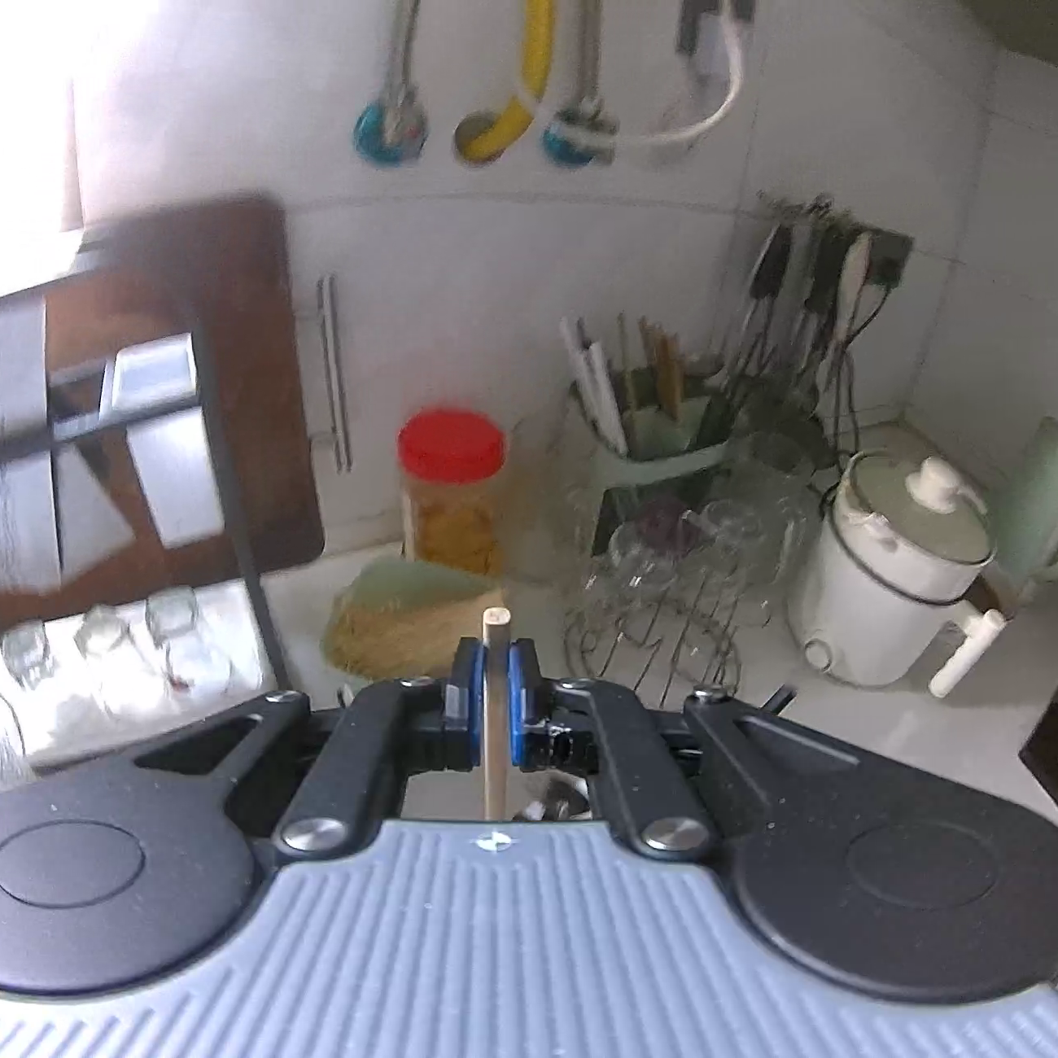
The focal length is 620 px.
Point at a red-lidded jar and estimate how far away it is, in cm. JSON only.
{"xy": [450, 449], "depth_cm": 49.2}
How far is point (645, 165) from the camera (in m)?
0.48
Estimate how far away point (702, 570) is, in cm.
51.6
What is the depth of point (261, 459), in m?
0.44
